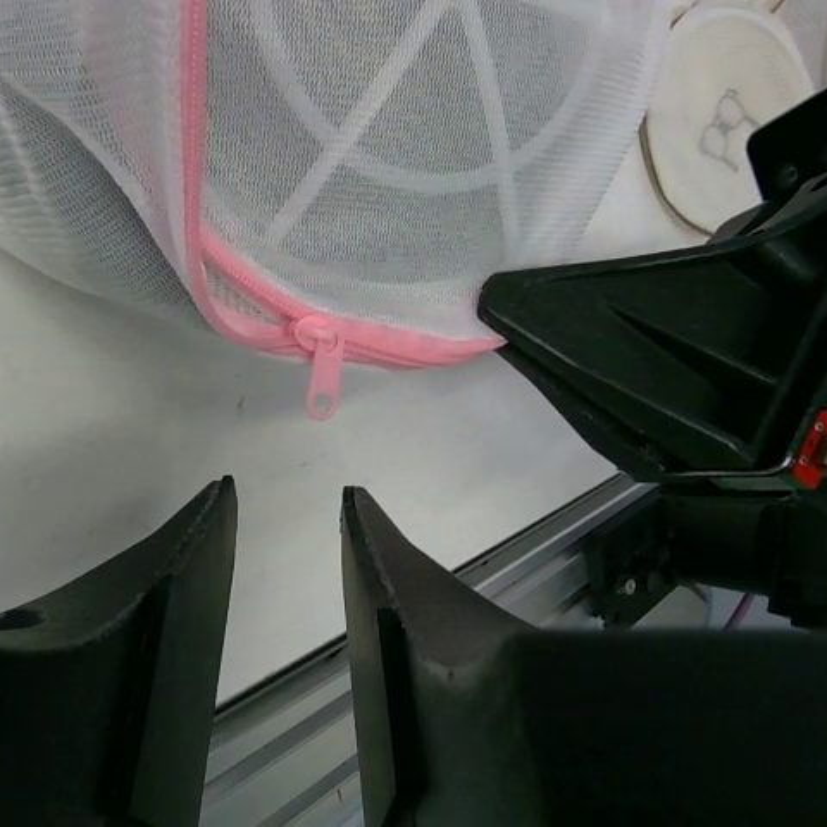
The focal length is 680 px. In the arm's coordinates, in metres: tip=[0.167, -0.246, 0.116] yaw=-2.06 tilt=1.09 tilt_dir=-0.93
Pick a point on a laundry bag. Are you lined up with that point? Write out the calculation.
Laundry bag: at (307, 176)
Going straight down, the gripper lands at: (105, 477)
Gap right in the image ≈ 0.004 m
Gap up in the image ≈ 0.073 m
Image right, in the arm's axes = (cos(yaw), sin(yaw)) = (cos(-2.06), sin(-2.06)) = (-0.470, -0.883)
Image up, in the arm's axes = (-sin(yaw), cos(yaw)) = (0.883, -0.470)
Move = gap right * image right + gap up * image up = 0.004 * (-0.470, -0.883) + 0.073 * (0.883, -0.470) = (0.063, -0.038) m
New position = tip + move = (0.167, -0.246) + (0.063, -0.038) = (0.230, -0.284) m
Length of the move = sqrt(0.063^2 + (-0.038)^2) = 0.074 m
Lined up (within 0.02 m)? 0.074 >= 0.02, so no
